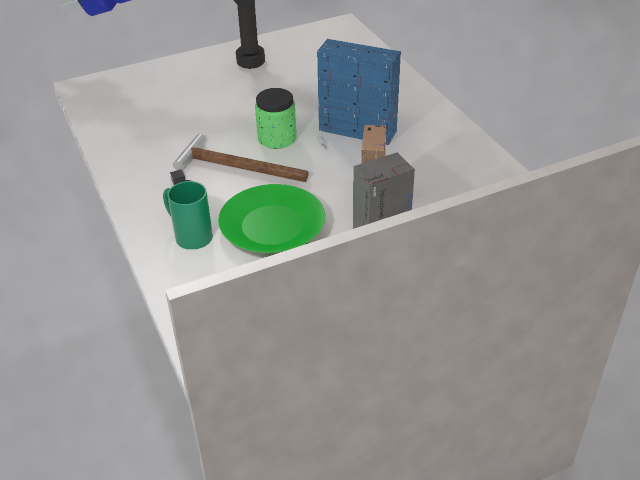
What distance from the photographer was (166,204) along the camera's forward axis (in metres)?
1.575

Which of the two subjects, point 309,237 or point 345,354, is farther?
point 309,237

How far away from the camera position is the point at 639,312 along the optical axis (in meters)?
2.310

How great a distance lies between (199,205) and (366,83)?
47.7cm

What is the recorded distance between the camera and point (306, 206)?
1625 mm

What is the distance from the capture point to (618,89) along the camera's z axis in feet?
10.545

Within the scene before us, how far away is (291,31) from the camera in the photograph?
2.217 metres

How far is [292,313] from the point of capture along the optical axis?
1.163 m

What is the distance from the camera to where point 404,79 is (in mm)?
2014

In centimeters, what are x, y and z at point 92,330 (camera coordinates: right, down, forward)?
(-64.6, 25.7, 229.8)

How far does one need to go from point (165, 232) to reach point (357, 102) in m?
0.508

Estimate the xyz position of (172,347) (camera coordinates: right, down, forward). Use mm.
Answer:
(-250, 182, 1368)

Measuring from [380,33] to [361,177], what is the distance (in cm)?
230.7

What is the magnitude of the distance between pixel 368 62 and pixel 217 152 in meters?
0.375

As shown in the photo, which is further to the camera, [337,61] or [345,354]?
[337,61]

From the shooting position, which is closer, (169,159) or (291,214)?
(291,214)

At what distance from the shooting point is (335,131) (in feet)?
6.015
